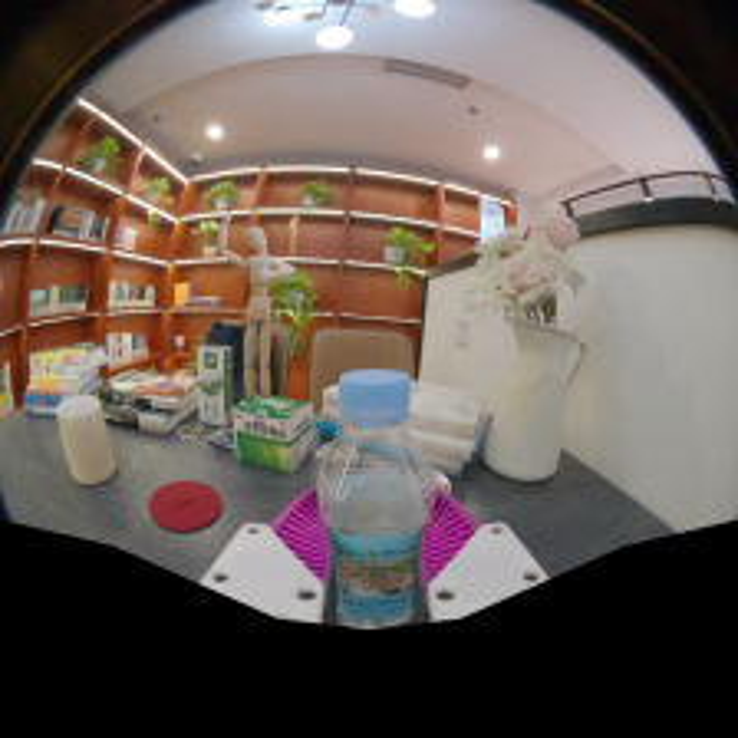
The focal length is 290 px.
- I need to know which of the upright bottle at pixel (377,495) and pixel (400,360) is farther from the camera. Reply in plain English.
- That would be pixel (400,360).
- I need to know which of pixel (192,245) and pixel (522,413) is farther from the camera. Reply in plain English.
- That would be pixel (192,245).
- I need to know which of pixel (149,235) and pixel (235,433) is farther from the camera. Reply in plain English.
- That would be pixel (149,235).
